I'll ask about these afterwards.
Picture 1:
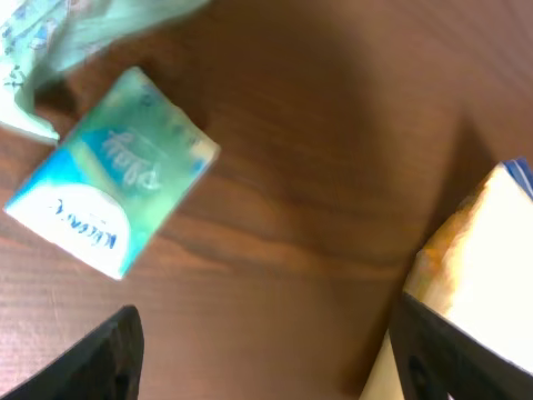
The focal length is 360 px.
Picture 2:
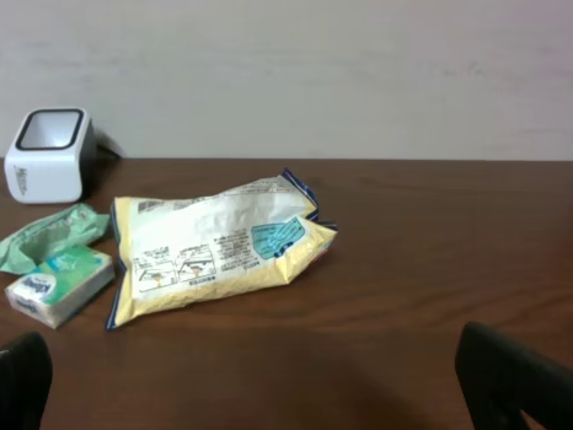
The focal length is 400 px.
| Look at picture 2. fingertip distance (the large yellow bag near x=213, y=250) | 235 millimetres |
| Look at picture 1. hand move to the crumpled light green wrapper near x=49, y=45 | left: 69 millimetres, up: 68 millimetres and forward: 56 millimetres |
